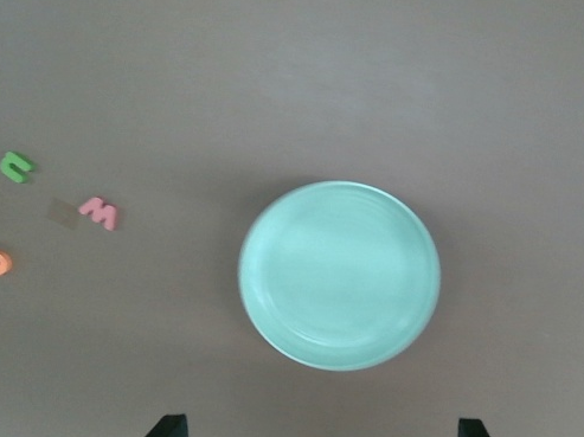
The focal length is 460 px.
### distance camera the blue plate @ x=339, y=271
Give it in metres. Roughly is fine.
0.48

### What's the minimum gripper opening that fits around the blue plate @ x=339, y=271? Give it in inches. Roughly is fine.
8

